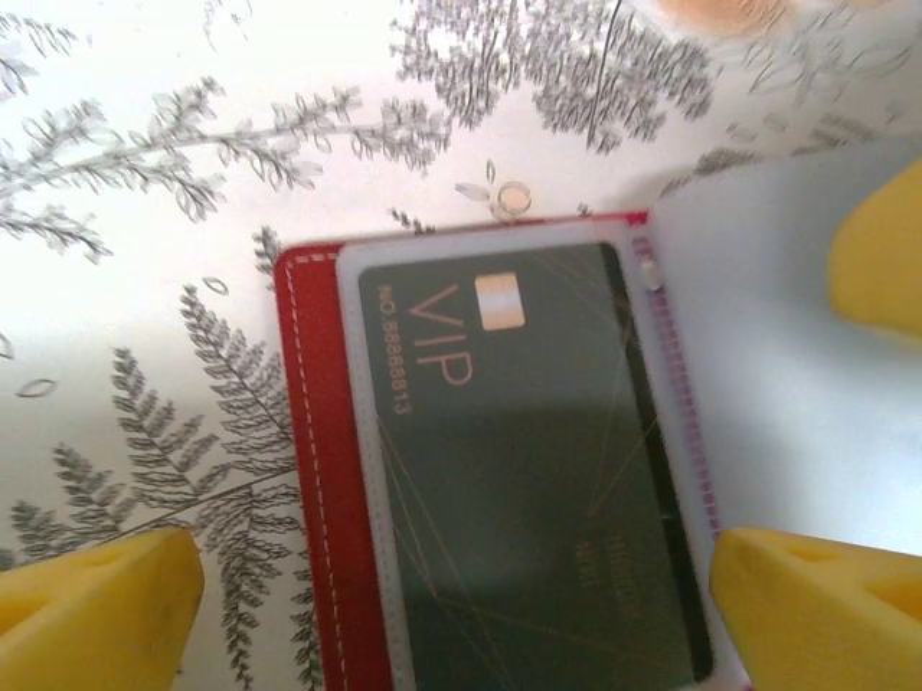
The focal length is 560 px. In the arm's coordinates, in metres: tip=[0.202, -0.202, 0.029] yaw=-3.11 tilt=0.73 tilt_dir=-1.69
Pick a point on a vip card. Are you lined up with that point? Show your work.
Vip card: pixel (533, 475)
Where the gripper would land if lowered straight down: (471, 548)
Error right in the image ≈ 0.012 m
Error up in the image ≈ 0.013 m
Image right, in the arm's axes = (cos(yaw), sin(yaw)) = (cos(-3.11), sin(-3.11)) = (-1.000, -0.032)
Image up, in the arm's axes = (-sin(yaw), cos(yaw)) = (0.032, -1.000)
Move = error right × image right + error up × image up = 0.012 × (-1.000, -0.032) + 0.013 × (0.032, -1.000) = (-0.012, -0.013) m
New position = tip + move = (0.202, -0.202) + (-0.012, -0.013) = (0.190, -0.215) m
Length of the move = √((-0.012)² + (-0.013)²) = 0.018 m
Lined up (within 0.02 m)? 0.018 < 0.02, so yes
